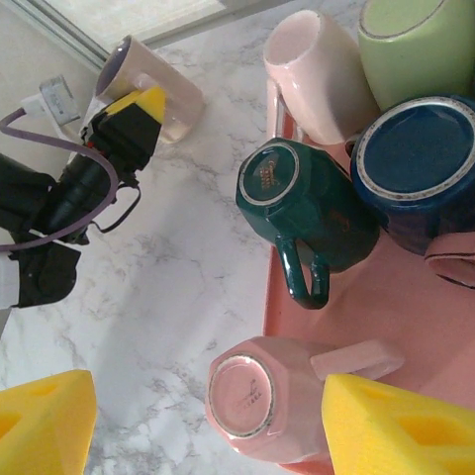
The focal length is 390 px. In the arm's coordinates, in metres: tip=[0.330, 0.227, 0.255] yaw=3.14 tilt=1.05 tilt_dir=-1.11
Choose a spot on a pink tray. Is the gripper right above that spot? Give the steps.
Pink tray: pixel (465, 361)
Going straight down, the gripper lands at: (427, 419)
Error right in the image ~ 0.031 m
Error up in the image ~ 0.034 m
Image right, in the arm's axes = (cos(yaw), sin(yaw)) = (cos(3.14), sin(3.14)) = (-1.000, 0.002)
Image up, in the arm's axes = (-sin(yaw), cos(yaw)) = (-0.002, -1.000)
Move = error right * image right + error up * image up = 0.031 * (-1.000, 0.002) + 0.034 * (-0.002, -1.000) = (-0.031, -0.034) m
Target = tip + move = (0.330, 0.227) + (-0.031, -0.034) = (0.299, 0.193) m
Length of the move = sqrt((-0.031)**2 + (-0.034)**2) = 0.046 m
Lined up (within 0.02 m)? 0.046 >= 0.02, so no
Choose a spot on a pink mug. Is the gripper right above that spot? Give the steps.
Pink mug: pixel (262, 405)
Going straight down, the gripper lands at: (427, 419)
Error right in the image ~ -0.061 m
Error up in the image ~ 0.006 m
Image right, in the arm's axes = (cos(yaw), sin(yaw)) = (cos(3.14), sin(3.14)) = (-1.000, 0.002)
Image up, in the arm's axes = (-sin(yaw), cos(yaw)) = (-0.002, -1.000)
Move = error right * image right + error up * image up = -0.061 * (-1.000, 0.002) + 0.006 * (-0.002, -1.000) = (0.061, -0.006) m
Target = tip + move = (0.330, 0.227) + (0.061, -0.006) = (0.391, 0.221) m
Length of the move = sqrt(0.061**2 + (-0.006)**2) = 0.061 m
Lined up (within 0.02 m)? 0.061 >= 0.02, so no
